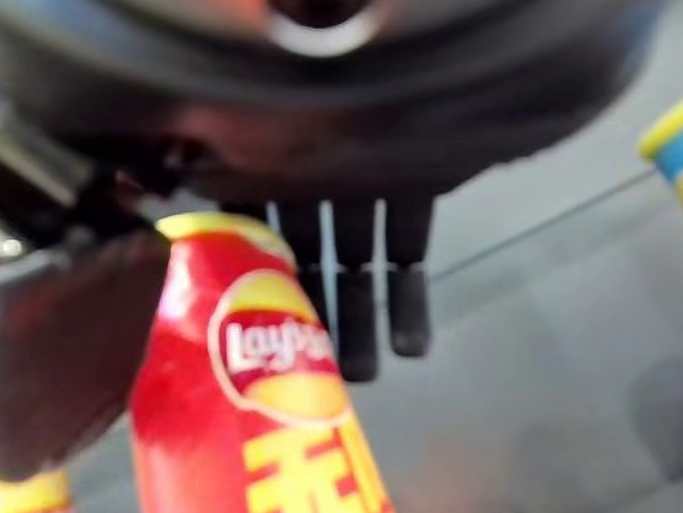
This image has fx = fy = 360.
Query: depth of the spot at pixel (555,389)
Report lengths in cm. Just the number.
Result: 29.0
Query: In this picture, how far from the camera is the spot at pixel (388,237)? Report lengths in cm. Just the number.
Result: 12.1
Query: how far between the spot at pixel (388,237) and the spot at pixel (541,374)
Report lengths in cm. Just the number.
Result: 25.3
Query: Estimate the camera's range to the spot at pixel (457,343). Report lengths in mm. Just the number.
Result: 315
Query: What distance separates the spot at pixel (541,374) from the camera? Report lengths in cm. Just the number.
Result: 29.6
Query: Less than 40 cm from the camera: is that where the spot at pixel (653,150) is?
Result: yep
